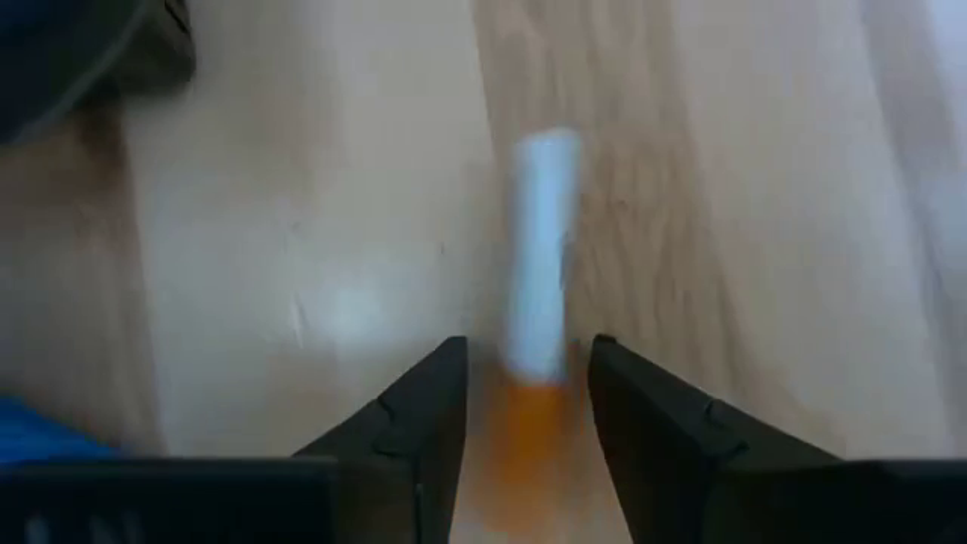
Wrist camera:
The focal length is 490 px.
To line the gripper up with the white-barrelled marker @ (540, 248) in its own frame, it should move 0.002 meters right and 0.023 meters up.
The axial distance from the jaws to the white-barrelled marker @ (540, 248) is 0.011 meters.
